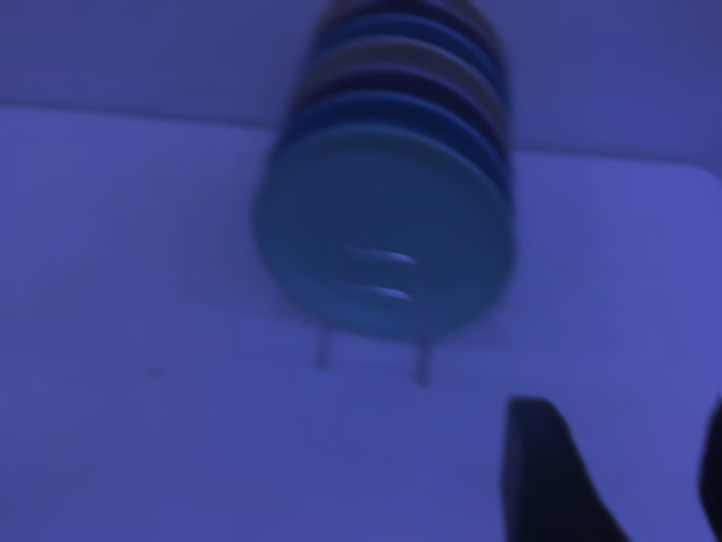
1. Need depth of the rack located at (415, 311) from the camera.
approx. 56.2 cm
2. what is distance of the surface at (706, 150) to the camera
approx. 75.3 cm
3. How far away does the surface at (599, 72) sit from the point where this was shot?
approx. 70.2 cm
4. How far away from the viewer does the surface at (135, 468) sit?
approx. 50.6 cm
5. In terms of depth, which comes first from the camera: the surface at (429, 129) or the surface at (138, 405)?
the surface at (429, 129)
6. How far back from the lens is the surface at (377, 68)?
approx. 51.0 cm
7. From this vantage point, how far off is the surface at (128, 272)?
approx. 63.8 cm
